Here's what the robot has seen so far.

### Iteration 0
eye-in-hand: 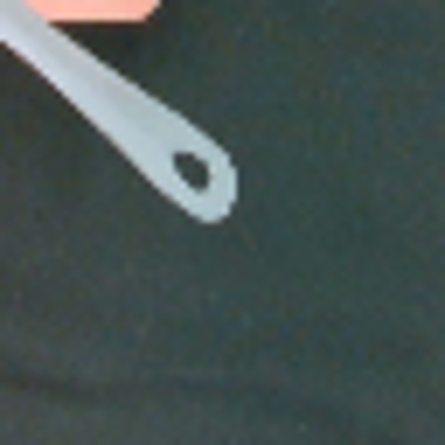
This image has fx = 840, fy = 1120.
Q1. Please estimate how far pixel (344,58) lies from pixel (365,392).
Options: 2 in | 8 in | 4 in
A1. 4 in

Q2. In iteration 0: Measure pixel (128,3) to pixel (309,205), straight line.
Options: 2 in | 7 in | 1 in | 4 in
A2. 4 in


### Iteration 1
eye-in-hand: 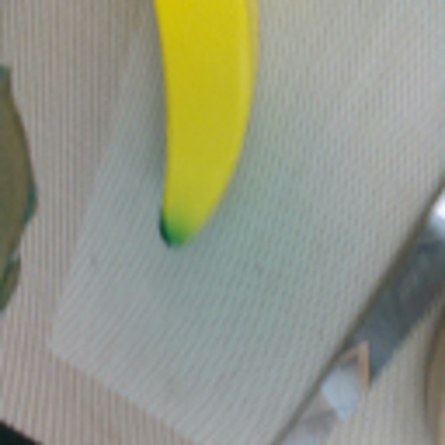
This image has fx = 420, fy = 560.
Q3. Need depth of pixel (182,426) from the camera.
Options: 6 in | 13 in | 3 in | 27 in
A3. 6 in

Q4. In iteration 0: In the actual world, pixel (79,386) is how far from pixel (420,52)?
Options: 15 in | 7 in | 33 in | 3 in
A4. 7 in


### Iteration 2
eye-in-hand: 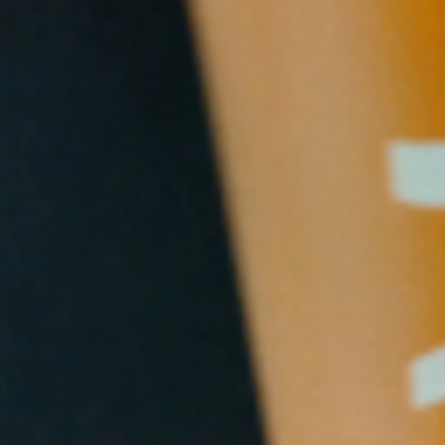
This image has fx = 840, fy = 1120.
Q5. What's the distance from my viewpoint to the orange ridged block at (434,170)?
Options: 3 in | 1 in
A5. 3 in

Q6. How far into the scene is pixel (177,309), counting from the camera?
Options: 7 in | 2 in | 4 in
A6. 4 in

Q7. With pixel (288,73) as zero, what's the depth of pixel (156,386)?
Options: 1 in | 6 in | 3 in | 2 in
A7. 2 in


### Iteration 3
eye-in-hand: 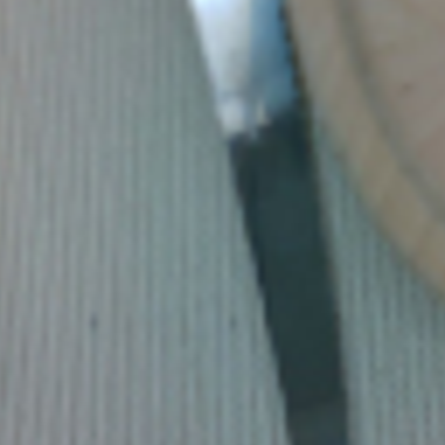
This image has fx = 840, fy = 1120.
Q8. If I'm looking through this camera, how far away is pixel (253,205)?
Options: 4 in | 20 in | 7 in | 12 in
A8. 7 in


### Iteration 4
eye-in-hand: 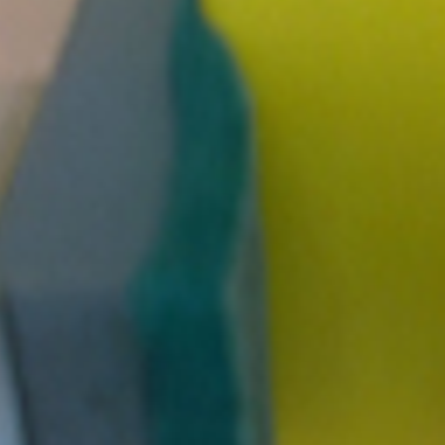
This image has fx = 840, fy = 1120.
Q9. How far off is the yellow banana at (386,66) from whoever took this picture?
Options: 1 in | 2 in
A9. 2 in

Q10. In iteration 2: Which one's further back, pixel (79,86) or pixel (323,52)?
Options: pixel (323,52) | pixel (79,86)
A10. pixel (79,86)


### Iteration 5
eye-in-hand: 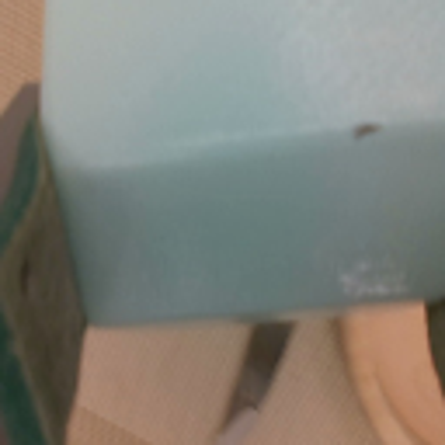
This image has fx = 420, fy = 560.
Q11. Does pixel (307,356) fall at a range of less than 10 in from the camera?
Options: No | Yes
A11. Yes

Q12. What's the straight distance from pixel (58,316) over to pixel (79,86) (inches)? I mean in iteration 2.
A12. 1 in

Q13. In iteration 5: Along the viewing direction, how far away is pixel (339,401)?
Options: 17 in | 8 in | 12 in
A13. 8 in

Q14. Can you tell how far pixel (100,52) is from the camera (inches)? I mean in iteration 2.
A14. 4 in

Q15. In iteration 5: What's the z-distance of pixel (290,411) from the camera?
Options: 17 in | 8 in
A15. 8 in

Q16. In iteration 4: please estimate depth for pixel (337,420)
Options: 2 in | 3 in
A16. 3 in

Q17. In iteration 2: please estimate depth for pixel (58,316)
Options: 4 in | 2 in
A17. 4 in

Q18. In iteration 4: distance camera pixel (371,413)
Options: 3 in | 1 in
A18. 3 in

